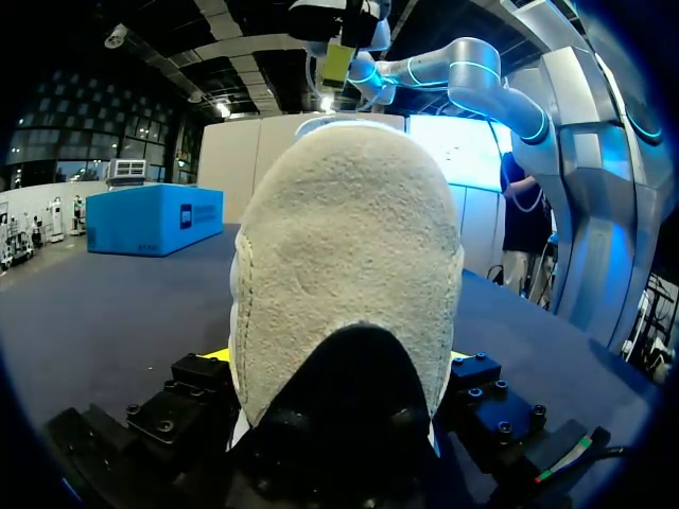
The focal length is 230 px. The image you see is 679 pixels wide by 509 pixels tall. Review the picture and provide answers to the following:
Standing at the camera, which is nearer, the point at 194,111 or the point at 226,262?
the point at 226,262

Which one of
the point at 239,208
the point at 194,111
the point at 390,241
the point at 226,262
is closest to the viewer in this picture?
the point at 390,241

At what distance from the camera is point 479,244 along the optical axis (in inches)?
88.90

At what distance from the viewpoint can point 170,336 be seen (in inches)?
5.37

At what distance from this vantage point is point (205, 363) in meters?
0.067

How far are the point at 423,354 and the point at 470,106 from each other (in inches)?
20.72

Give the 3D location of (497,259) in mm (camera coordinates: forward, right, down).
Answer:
(2203, 1913, -5)

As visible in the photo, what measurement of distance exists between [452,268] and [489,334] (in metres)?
0.186

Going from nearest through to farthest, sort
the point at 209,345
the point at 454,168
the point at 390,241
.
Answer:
the point at 390,241 < the point at 209,345 < the point at 454,168

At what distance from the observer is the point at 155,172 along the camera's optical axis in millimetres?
4086

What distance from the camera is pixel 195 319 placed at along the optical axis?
0.170 meters

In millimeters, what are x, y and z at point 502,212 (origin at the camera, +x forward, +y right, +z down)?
(1773, 1652, -473)

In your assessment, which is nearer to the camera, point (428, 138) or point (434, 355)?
point (434, 355)

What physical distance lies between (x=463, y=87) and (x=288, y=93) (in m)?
5.648

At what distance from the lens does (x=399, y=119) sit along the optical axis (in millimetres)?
1880

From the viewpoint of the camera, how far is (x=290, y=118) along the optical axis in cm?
208.2

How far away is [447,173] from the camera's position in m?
1.670

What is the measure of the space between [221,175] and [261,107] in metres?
3.721

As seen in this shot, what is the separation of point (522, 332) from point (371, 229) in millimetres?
249

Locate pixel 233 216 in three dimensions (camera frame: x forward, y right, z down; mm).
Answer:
(2381, -1204, -498)

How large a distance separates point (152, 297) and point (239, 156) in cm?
254.1

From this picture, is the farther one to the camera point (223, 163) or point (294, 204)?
point (223, 163)

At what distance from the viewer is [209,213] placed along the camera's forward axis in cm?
55.8
